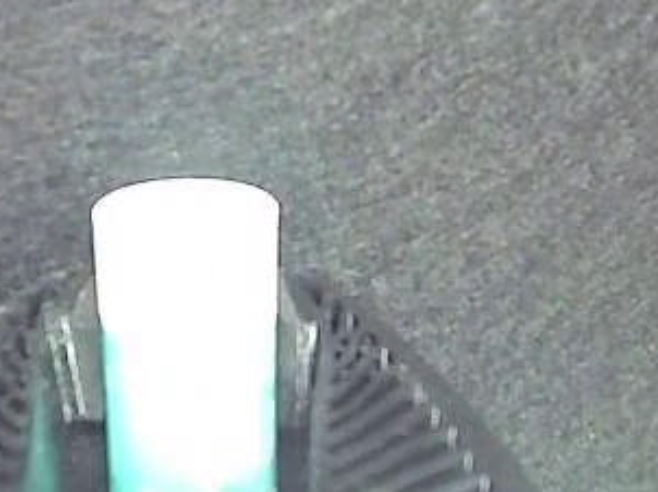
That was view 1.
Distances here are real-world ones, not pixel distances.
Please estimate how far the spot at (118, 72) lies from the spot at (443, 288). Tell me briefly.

approx 4.4 cm

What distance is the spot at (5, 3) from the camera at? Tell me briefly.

Somewhere near 8.8 cm.

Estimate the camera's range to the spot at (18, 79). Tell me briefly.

9.0 cm.

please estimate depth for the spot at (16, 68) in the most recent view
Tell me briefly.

The depth is 9.0 cm.

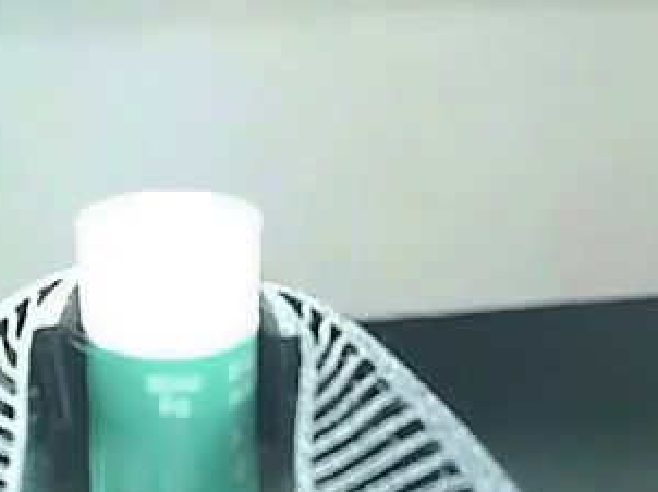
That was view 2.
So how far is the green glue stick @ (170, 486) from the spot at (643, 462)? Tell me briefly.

Somewhere around 43.7 cm.

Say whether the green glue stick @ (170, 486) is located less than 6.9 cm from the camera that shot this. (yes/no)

No.

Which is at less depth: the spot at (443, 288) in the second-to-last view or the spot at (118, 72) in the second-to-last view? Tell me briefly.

The spot at (118, 72) in the second-to-last view is nearer.

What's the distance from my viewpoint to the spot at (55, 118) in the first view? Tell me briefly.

Roughly 9.3 cm.

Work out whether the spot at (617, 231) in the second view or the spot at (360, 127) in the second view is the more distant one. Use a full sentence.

The spot at (617, 231) in the second view is more distant.

